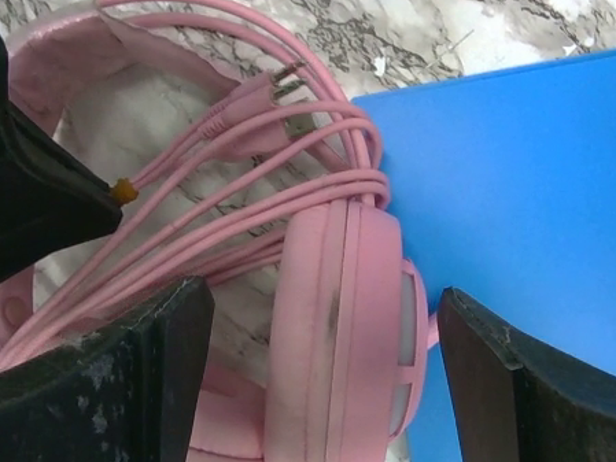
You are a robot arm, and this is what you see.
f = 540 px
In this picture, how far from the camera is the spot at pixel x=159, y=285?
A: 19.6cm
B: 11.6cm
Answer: A
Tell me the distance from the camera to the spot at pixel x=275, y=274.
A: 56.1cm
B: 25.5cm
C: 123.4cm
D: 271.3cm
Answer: B
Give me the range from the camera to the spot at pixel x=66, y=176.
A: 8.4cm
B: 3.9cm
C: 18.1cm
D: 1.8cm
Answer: C
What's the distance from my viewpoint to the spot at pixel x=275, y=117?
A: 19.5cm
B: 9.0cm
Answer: A
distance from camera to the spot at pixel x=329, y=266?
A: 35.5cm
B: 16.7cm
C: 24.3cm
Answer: B
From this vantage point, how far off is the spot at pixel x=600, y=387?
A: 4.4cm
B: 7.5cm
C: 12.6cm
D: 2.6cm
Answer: B
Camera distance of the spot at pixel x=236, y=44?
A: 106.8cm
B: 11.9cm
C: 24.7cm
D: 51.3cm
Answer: C
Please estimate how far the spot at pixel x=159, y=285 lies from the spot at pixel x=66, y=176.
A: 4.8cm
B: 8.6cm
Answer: A
